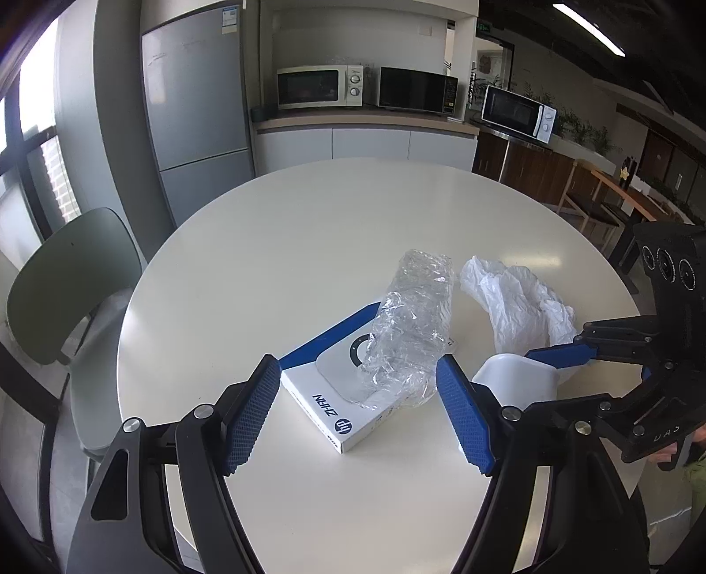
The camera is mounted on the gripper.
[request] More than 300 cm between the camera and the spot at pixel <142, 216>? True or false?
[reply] False
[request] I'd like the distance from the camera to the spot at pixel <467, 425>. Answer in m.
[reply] The depth is 0.079 m.
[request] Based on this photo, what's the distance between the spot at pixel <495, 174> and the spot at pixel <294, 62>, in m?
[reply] Estimated: 1.692 m.
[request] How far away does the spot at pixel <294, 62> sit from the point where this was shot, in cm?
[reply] I'd estimate 117.0 cm.
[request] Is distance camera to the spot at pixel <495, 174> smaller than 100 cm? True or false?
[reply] False
